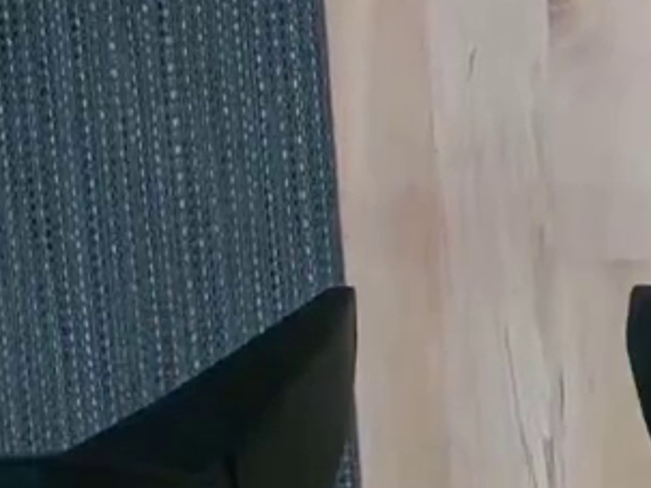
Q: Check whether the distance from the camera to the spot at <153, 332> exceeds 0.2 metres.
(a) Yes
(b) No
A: (a) Yes
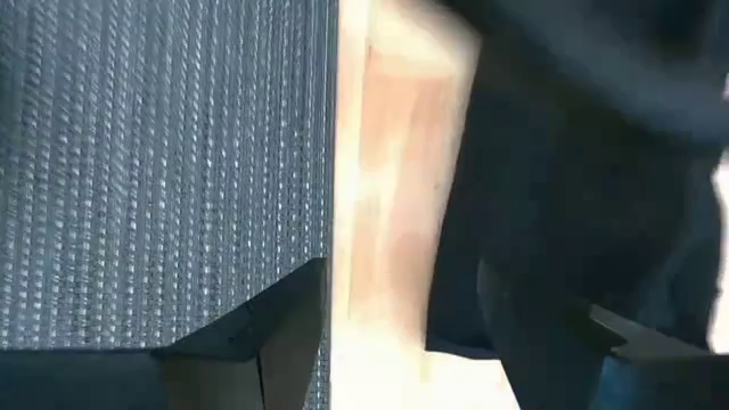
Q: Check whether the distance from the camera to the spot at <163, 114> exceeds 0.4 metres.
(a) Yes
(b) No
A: (b) No
